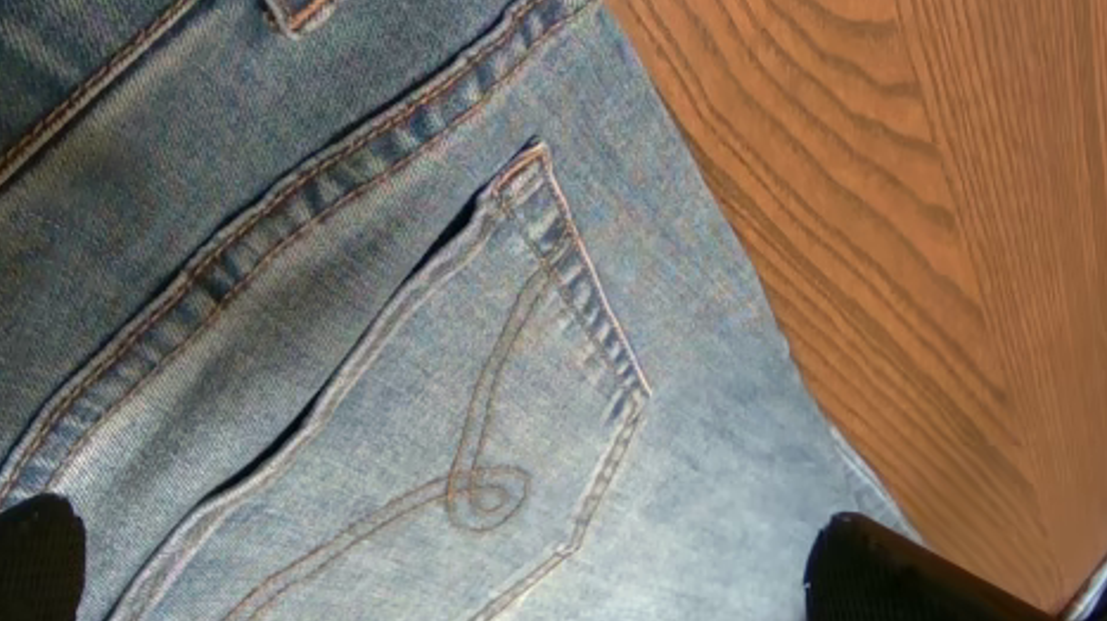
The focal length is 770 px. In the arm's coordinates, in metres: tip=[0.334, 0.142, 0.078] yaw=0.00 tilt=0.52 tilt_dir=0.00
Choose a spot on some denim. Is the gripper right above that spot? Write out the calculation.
Denim: pixel (219, 242)
Going straight down, the gripper lands at: (244, 270)
Error right in the image ≈ -0.004 m
Error up in the image ≈ 0.007 m
Image right, in the arm's axes = (cos(yaw), sin(yaw)) = (cos(0.00), sin(0.00)) = (1.000, 0.000)
Image up, in the arm's axes = (-sin(yaw), cos(yaw)) = (0.000, 1.000)
Move = error right × image right + error up × image up = -0.004 × (1.000, 0.000) + 0.007 × (0.000, 1.000) = (-0.004, 0.007) m
Target = tip + move = (0.334, 0.142) + (-0.004, 0.007) = (0.330, 0.149) m
Length of the move = √((-0.004)² + 0.007²) = 0.008 m
Lined up (within 0.02 m)? 0.008 < 0.02, so yes
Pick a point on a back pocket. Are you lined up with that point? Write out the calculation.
Back pocket: pixel (418, 506)
Going straight down, the gripper lands at: (244, 270)
Error right in the image ≈ 0.041 m
Error up in the image ≈ -0.084 m
Image right, in the arm's axes = (cos(yaw), sin(yaw)) = (cos(0.00), sin(0.00)) = (1.000, 0.000)
Image up, in the arm's axes = (-sin(yaw), cos(yaw)) = (0.000, 1.000)
Move = error right × image right + error up × image up = 0.041 × (1.000, 0.000) + (-0.084) × (0.000, 1.000) = (0.041, -0.084) m
Target = tip + move = (0.334, 0.142) + (0.041, -0.084) = (0.375, 0.058) m
Length of the move = √(0.041² + (-0.084)²) = 0.093 m
Lined up (within 0.02 m)? 0.093 ≥ 0.02, so no
